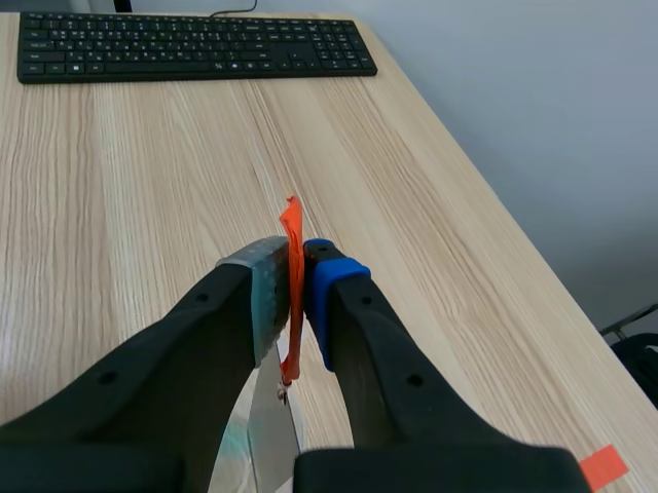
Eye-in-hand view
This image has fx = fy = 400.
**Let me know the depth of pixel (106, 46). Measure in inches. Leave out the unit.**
17.9

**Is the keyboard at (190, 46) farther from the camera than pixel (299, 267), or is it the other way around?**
keyboard at (190, 46)

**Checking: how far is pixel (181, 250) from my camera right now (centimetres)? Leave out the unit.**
34.2

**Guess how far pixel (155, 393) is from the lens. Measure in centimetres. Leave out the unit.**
6.6

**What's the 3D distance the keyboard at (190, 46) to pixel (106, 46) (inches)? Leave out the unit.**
3.6

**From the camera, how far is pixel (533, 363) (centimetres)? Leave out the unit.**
34.2

